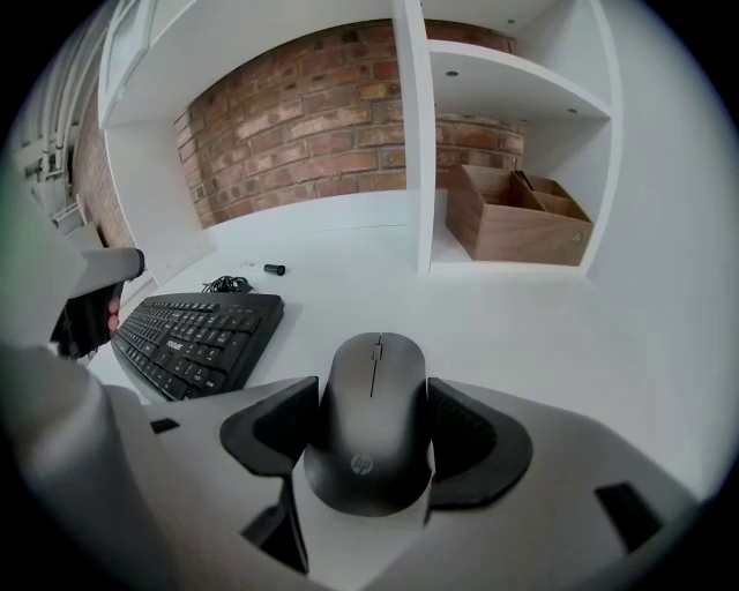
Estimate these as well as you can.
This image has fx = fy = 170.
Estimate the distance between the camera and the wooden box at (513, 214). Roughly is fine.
0.16 meters

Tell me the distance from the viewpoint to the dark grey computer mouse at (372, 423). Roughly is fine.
0.07 meters

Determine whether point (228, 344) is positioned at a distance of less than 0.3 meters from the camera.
Yes

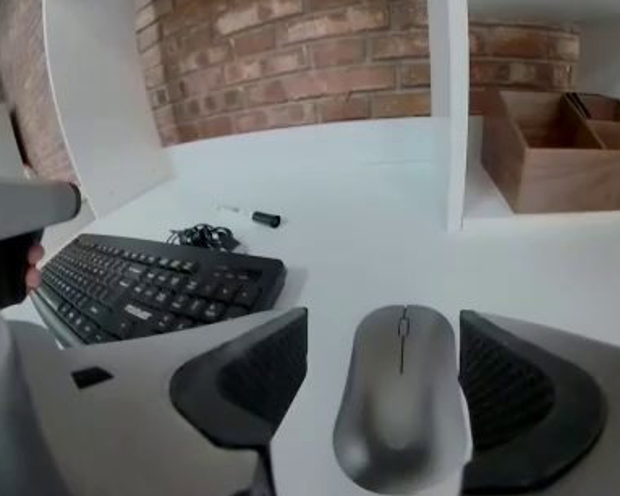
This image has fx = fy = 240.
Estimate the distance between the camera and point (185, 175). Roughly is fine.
0.63 meters

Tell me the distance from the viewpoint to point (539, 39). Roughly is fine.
0.21 meters

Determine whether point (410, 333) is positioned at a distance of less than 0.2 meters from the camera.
Yes

